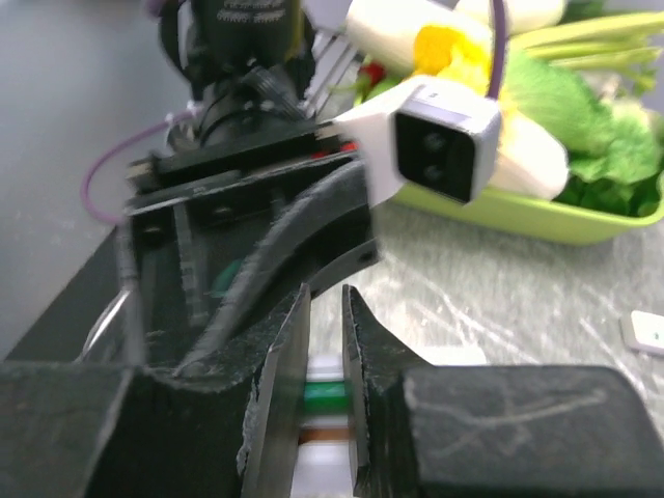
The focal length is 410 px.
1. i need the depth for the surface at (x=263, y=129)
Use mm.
191 millimeters
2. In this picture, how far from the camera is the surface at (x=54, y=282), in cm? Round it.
37 centimeters
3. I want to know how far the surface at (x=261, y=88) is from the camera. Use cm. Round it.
21 centimeters
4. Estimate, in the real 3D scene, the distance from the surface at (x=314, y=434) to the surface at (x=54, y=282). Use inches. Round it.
14 inches
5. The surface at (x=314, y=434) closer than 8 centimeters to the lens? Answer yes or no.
no
